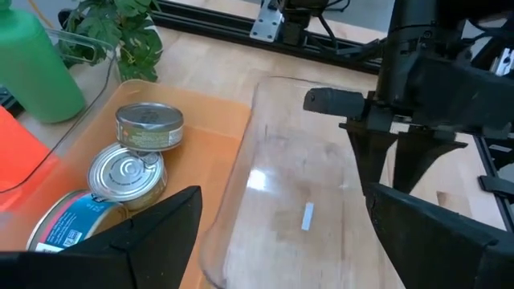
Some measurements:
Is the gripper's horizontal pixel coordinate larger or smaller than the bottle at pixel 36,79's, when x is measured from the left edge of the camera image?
larger
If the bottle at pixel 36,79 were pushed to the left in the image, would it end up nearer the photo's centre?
no
